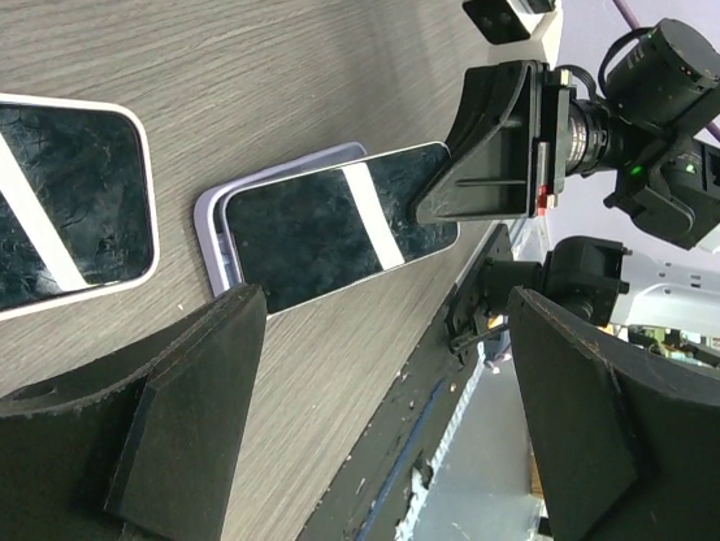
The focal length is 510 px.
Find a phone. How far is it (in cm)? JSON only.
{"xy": [312, 234], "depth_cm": 27.9}
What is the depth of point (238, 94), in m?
0.276
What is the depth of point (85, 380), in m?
0.077
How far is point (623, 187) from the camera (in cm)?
38.5
